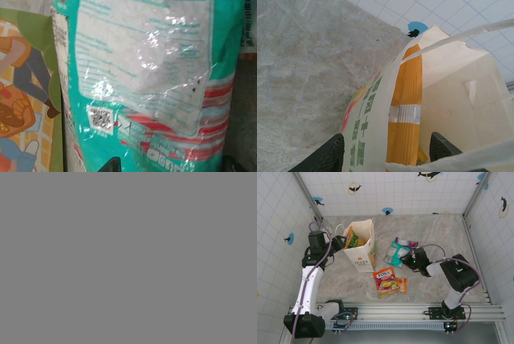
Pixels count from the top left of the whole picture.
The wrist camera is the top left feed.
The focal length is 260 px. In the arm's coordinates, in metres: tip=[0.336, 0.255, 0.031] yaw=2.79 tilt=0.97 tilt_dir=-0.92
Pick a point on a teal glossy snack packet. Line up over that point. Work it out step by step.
Teal glossy snack packet: pixel (151, 48)
Where the gripper would land: (172, 171)
Gap right in the picture ~ 0.010 m, ignoring height (the point only appears left of the landing spot because of the viewpoint)
Gap up in the picture ~ 0.042 m
Picture right, in the arm's axes = (cos(yaw), sin(yaw)) = (cos(2.79), sin(2.79)) = (-0.939, 0.344)
Picture up, in the arm's axes = (-sin(yaw), cos(yaw)) = (-0.344, -0.939)
Move = gap right * picture right + gap up * picture up = 0.010 * (-0.939, 0.344) + 0.042 * (-0.344, -0.939) = (-0.024, -0.036) m
New position = tip + move = (0.336, 0.255) + (-0.024, -0.036) = (0.312, 0.219) m
Distance to move = sqrt((-0.024)**2 + (-0.036)**2) = 0.043 m
Already lined up (within 0.02 m)? 0.043 >= 0.02, so no
